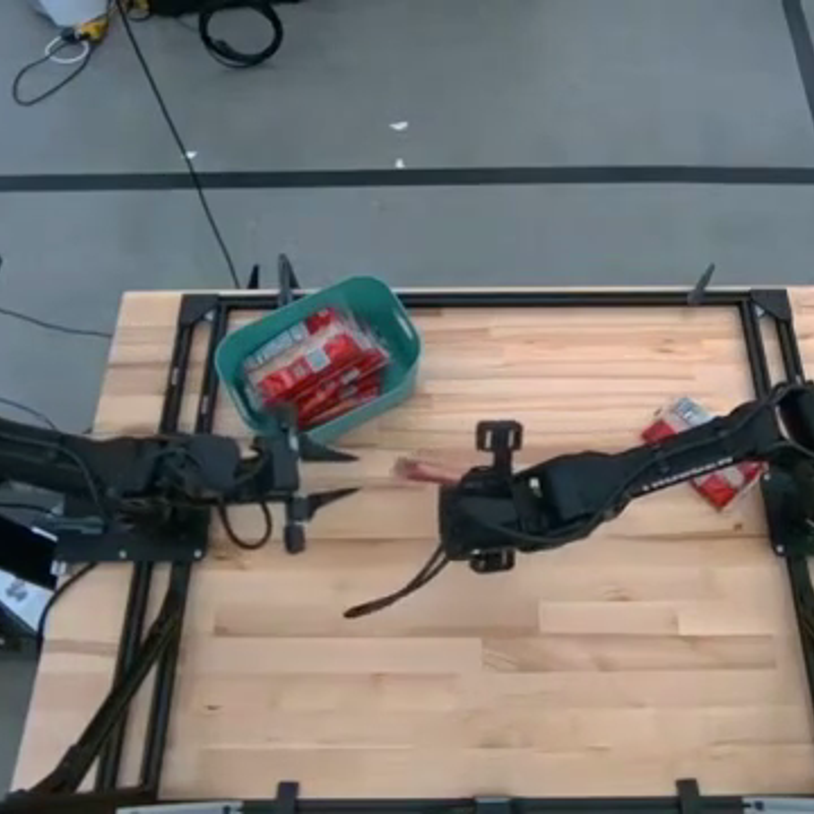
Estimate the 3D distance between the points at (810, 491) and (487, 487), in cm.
41.8
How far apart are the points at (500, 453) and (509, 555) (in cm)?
12.7
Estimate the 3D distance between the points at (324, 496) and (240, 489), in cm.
9.9
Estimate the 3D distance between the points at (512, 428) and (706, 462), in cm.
24.5
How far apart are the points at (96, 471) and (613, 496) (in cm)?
55.9
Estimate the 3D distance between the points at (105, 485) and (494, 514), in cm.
43.2
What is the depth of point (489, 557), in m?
0.851
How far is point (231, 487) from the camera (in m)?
0.831
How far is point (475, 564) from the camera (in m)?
0.852
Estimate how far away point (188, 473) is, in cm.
75.0
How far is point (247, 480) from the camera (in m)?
0.837
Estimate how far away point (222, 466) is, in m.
0.761
